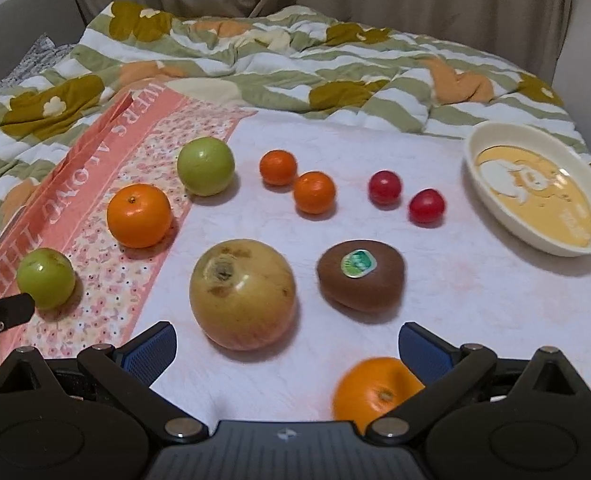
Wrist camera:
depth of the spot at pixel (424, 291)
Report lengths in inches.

About 10.2 inches

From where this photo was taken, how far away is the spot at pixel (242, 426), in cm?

About 5.7 centimetres

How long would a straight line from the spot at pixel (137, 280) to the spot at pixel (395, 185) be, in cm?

About 23.5 centimetres

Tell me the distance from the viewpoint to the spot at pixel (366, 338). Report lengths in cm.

About 23.7 centimetres

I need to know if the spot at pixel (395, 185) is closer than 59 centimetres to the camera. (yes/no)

Yes

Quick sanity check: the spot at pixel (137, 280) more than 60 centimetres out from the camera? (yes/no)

No

